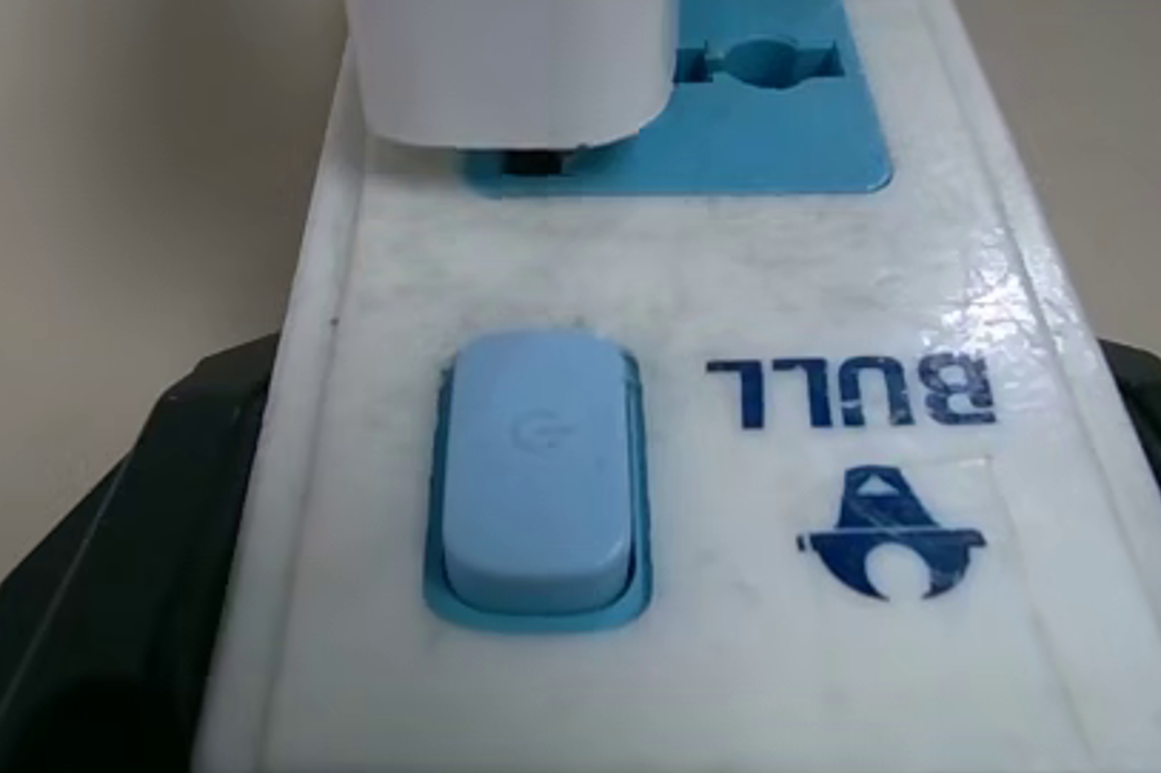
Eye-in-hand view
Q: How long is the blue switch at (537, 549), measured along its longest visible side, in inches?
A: I'd guess 0.7 inches.
